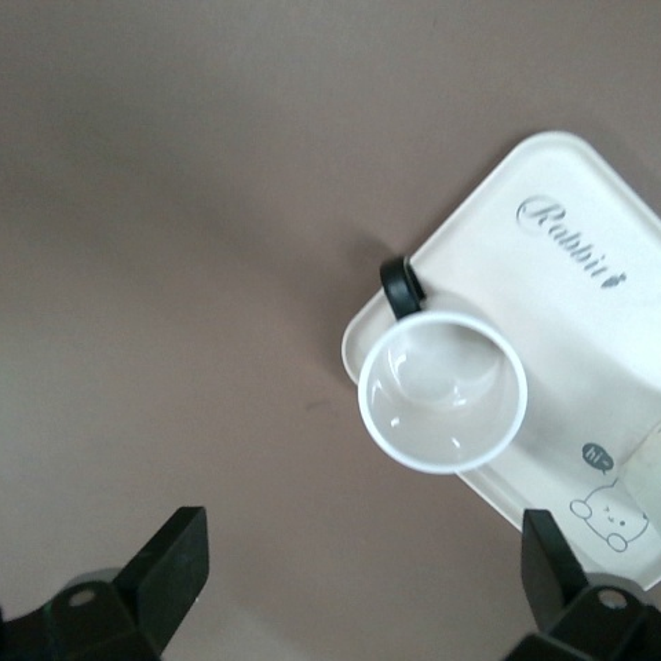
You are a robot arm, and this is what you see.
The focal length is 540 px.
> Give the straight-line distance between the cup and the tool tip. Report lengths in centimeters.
~23.1 cm.
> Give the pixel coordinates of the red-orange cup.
I don't see a red-orange cup.
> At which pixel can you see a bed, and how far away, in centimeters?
There isn't a bed in this view.
